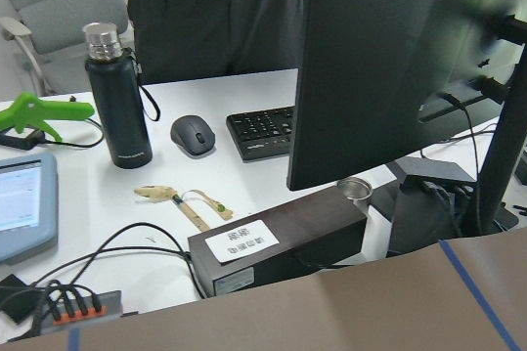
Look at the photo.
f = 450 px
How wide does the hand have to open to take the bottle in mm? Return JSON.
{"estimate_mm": 68}
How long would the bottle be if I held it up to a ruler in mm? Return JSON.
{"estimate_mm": 229}
